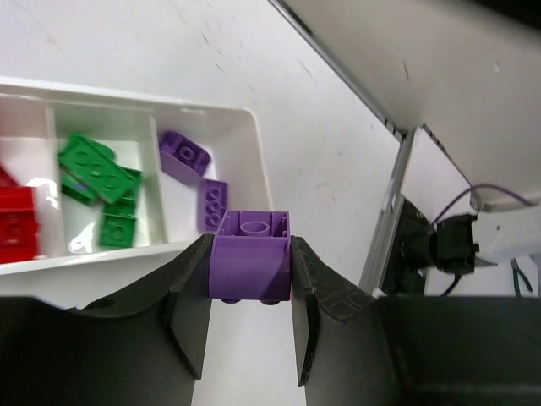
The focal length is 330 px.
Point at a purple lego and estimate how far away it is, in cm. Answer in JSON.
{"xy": [184, 161], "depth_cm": 36.8}
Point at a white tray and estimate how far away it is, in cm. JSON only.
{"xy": [40, 113], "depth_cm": 28.4}
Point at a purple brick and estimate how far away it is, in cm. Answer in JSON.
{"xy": [213, 198], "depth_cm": 39.6}
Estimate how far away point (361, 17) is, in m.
0.61
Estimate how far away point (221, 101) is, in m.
0.46
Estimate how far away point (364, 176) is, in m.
0.60
